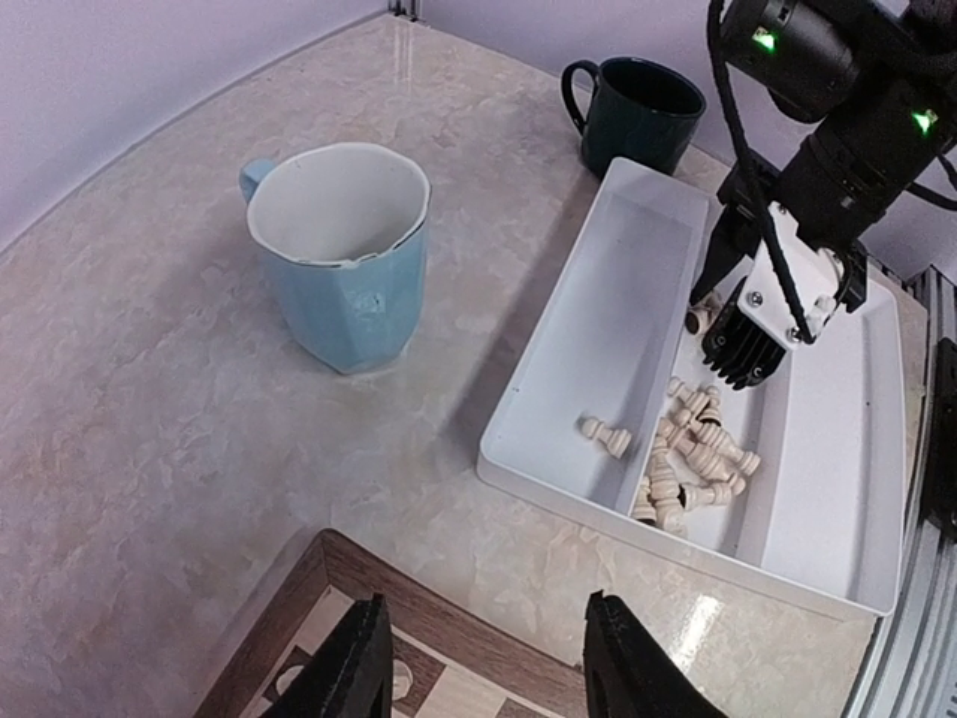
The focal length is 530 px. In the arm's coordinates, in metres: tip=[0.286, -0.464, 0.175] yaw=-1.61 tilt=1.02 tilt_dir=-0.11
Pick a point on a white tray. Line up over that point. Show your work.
White tray: pixel (809, 539)
Spot straight below the gripper: (451, 642)
Gap right in the image ≈ 0.221 m
Gap up in the image ≈ 0.041 m
Image right, in the arm's axes = (cos(yaw), sin(yaw)) = (cos(-1.61), sin(-1.61)) = (-0.039, -0.999)
Image up, in the arm's axes = (-sin(yaw), cos(yaw)) = (0.999, -0.039)
Move = gap right × image right + gap up × image up = 0.221 × (-0.039, -0.999) + 0.041 × (0.999, -0.039) = (0.032, -0.222) m
New position = tip + move = (0.286, -0.464) + (0.032, -0.222) = (0.318, -0.686) m
Distance to move = √(0.032² + (-0.222)²) = 0.224 m
Lined up already (within 0.02 m)? 0.224 ≥ 0.02, so no
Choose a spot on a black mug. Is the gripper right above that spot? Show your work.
Black mug: pixel (646, 111)
Spot straight below the gripper: (451, 642)
Gap right in the image ≈ 0.131 m
Gap up in the image ≈ 0.324 m
Image right, in the arm's axes = (cos(yaw), sin(yaw)) = (cos(-1.61), sin(-1.61)) = (-0.039, -0.999)
Image up, in the arm's axes = (-sin(yaw), cos(yaw)) = (0.999, -0.039)
Move = gap right × image right + gap up × image up = 0.131 × (-0.039, -0.999) + 0.324 × (0.999, -0.039) = (0.319, -0.144) m
New position = tip + move = (0.286, -0.464) + (0.319, -0.144) = (0.605, -0.608) m
Distance to move = √(0.319² + (-0.144)²) = 0.350 m
Lined up (within 0.02 m)? 0.350 ≥ 0.02, so no
